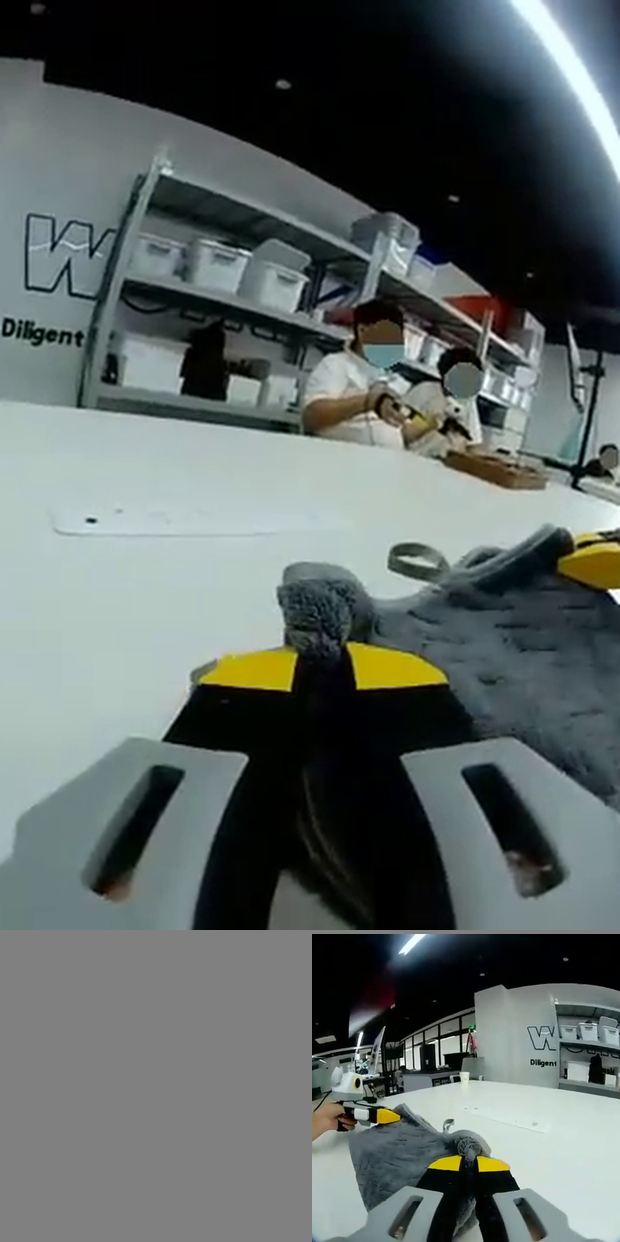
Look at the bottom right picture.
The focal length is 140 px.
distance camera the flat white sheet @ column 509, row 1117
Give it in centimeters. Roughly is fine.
about 36 centimeters
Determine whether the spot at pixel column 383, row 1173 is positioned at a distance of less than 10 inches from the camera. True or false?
true
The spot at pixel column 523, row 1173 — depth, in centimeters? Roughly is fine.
about 16 centimeters
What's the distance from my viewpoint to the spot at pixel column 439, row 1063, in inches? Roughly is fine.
about 199 inches
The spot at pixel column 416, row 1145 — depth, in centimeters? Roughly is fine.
about 20 centimeters
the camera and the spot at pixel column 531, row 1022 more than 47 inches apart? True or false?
true
